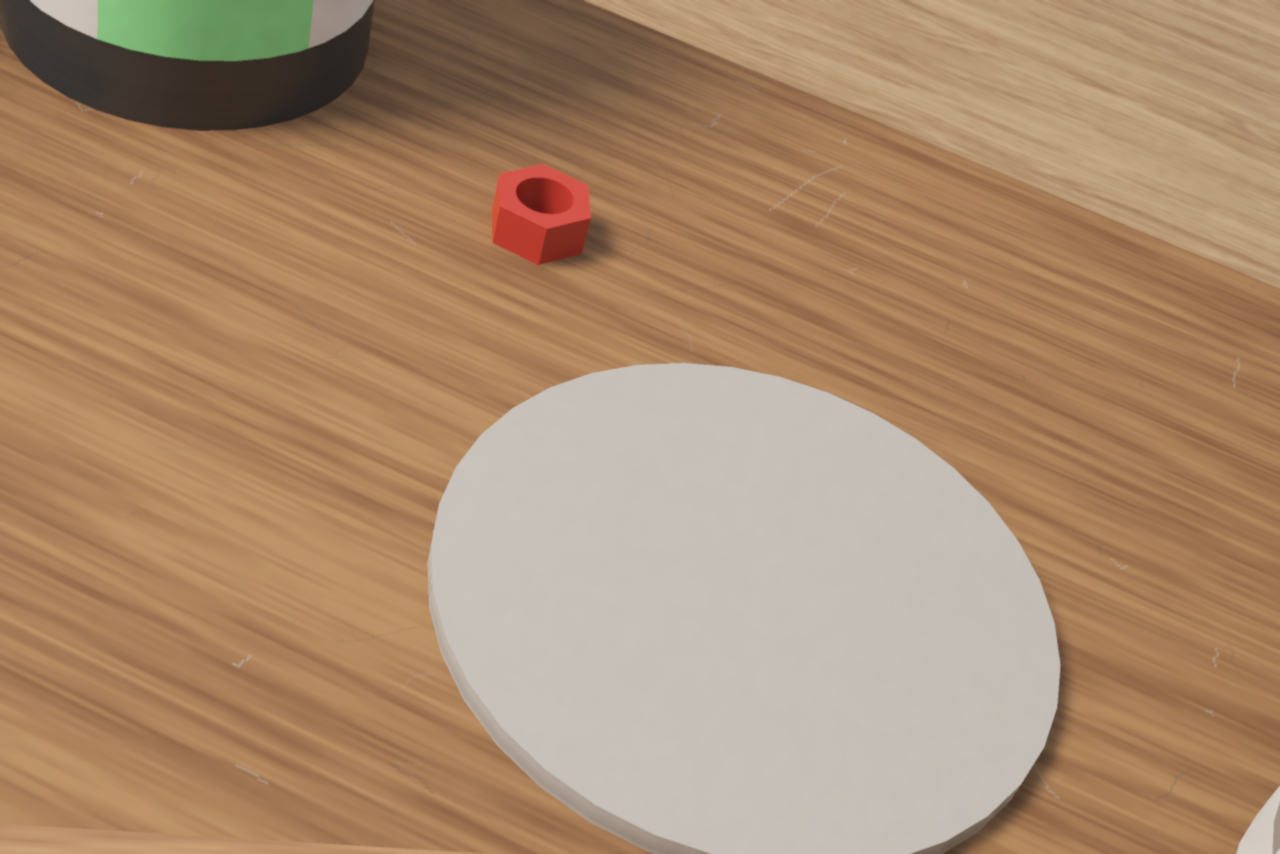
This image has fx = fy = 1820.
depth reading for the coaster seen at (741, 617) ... 26.4 centimetres.
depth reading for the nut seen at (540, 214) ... 31.4 centimetres.
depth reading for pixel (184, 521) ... 26.0 centimetres.
